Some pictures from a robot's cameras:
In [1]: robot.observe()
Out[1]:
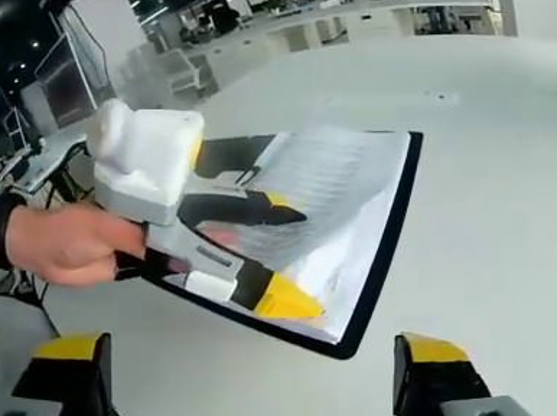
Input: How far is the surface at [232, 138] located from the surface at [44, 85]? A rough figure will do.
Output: 26 inches
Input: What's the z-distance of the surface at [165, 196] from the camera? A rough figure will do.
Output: About 7 inches from the camera.
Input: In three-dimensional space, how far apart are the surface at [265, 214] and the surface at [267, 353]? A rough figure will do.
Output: I'd say 5 inches.
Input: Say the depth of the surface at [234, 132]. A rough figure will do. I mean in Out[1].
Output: Maybe 24 inches.
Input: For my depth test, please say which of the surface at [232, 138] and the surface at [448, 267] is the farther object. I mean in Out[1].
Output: The surface at [232, 138] is the more distant one.
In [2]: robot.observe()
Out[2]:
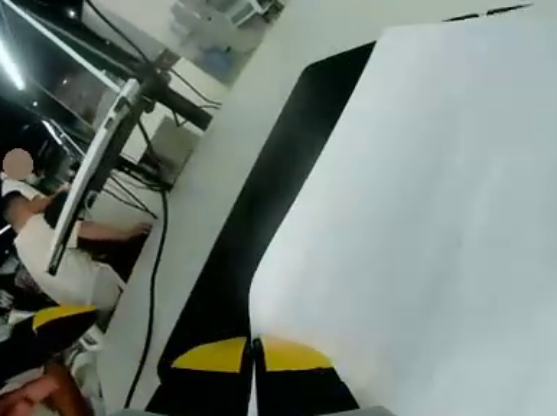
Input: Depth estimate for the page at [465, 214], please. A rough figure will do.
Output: About 4 inches.
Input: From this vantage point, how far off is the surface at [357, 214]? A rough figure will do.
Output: Close to 6 inches.
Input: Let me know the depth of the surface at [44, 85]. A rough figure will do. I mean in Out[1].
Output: 26 inches from the camera.
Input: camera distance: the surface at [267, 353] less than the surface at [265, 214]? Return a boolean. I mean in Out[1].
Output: true
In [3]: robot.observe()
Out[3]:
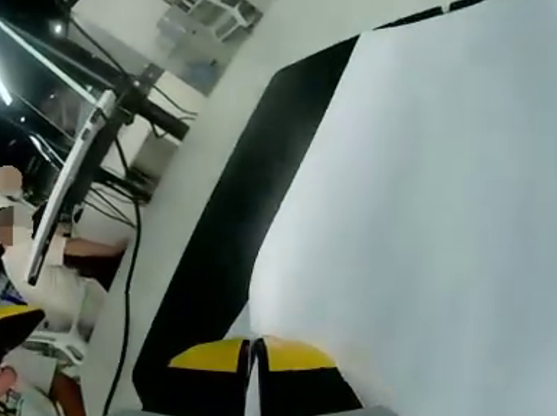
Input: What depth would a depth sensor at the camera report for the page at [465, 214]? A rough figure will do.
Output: That's 3 inches.
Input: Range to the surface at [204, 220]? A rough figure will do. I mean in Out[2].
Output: I'd say 11 inches.
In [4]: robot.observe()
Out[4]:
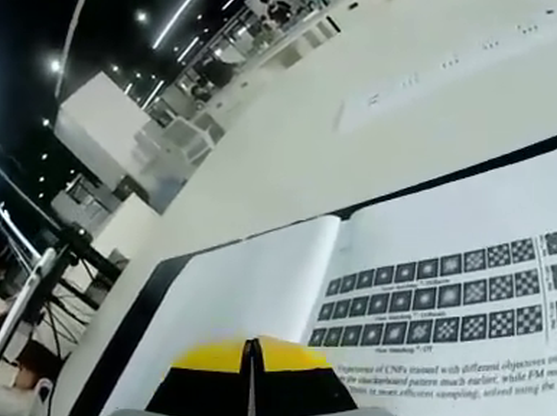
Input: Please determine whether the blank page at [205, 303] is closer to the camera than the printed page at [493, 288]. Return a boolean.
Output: false
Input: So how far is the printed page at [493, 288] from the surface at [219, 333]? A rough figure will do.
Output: Just about 6 inches.
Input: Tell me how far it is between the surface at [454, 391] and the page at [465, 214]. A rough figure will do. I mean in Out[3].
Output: They're about 2 inches apart.
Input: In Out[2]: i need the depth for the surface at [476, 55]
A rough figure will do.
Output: It's 5 inches away.
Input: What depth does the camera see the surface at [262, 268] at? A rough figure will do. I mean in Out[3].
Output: I'd say 6 inches.
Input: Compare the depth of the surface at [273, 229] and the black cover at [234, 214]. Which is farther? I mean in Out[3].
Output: The black cover at [234, 214].
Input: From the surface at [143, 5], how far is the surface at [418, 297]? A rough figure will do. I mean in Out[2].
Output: ~178 inches
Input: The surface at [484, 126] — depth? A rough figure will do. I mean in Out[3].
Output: About 4 inches from the camera.
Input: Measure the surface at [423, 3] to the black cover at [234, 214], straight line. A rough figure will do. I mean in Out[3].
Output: Approximately 8 inches.
